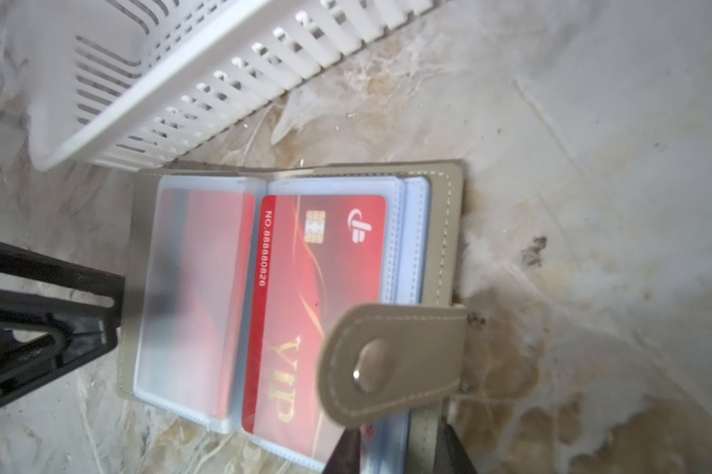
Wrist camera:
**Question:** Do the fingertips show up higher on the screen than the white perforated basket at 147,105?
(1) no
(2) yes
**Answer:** 1

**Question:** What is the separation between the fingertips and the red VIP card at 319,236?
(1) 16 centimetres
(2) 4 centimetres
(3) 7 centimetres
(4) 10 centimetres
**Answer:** 3

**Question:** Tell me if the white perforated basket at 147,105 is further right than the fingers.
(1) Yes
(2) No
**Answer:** 2

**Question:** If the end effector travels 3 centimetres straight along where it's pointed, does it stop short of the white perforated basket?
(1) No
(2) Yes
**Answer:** 2

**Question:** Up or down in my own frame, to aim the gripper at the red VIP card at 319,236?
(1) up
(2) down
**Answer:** 1

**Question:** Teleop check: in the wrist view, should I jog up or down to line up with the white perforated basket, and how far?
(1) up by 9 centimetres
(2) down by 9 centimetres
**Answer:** 1

